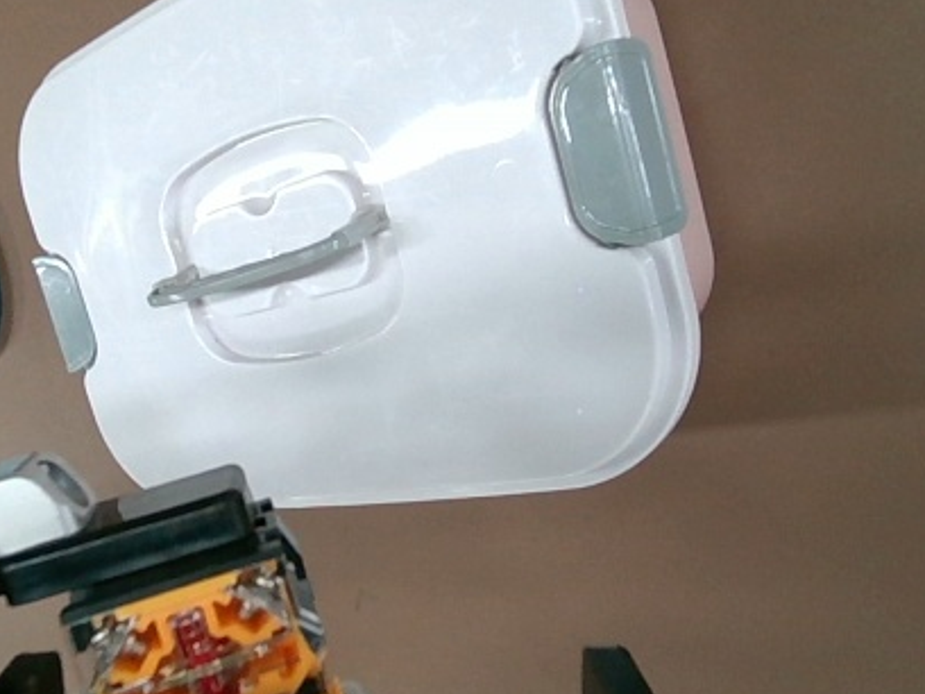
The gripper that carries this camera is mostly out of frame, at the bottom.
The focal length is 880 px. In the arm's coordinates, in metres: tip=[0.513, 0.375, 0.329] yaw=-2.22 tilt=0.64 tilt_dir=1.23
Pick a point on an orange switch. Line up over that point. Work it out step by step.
Orange switch: at (200, 656)
Spot straight below the gripper: (324, 665)
Offset right in the image ≈ 0.000 m
Offset up in the image ≈ 0.020 m
Image right, in the arm's axes = (cos(yaw), sin(yaw)) = (cos(-2.22), sin(-2.22)) = (-0.605, -0.797)
Image up, in the arm's axes = (-sin(yaw), cos(yaw)) = (0.797, -0.605)
Move = offset right × image right + offset up × image up = 0.000 × (-0.605, -0.797) + 0.020 × (0.797, -0.605) = (0.016, -0.012) m
Target = tip + move = (0.513, 0.375) + (0.016, -0.012) = (0.529, 0.363) m
Distance to move = √(0.016² + (-0.012)²) = 0.02000 m
Lined up already (within 0.02 m)? 0.02000 ≥ 0.02, so no
